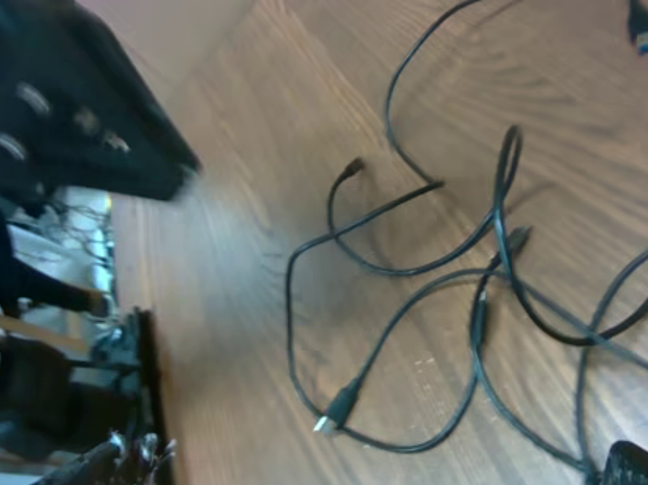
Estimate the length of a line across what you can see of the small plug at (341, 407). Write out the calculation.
Actual size ≈ 4.9 cm
Edges: (324, 432), (359, 382)
Apparent size = √((359 - 324)² + (432 - 382)²) = 61 px
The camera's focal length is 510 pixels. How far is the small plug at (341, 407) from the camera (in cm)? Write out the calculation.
Distance = focal length × actual size / apparent size = 510 × 4.9 / 61 = 41.0 cm
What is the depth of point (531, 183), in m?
0.38
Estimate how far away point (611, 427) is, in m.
0.29
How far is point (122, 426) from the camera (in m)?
0.49
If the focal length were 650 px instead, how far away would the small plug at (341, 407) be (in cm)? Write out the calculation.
Distance = focal length × actual size / apparent size = 650 × 4.9 / 61 = 52.2 cm
